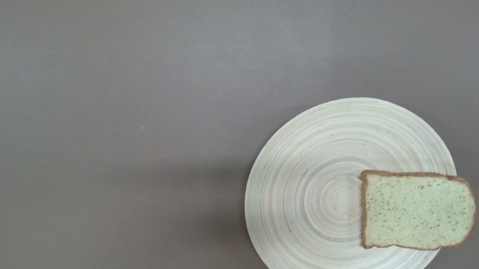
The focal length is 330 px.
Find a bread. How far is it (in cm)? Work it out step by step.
Pixel: (412, 210)
Endpoints: (416, 248), (419, 173)
Span in pixels = sqrt((419 - 416)^2 + (248 - 173)^2) = 75 px
Actual span ≈ 10.8 cm
Distance = focal length * actual span / span in pixels = 330 * 10.8 / 75 = 47.5 cm
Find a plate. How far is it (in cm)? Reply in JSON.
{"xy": [304, 183], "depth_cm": 48.5}
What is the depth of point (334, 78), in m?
0.465
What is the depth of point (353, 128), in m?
0.454
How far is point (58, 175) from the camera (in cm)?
50.3
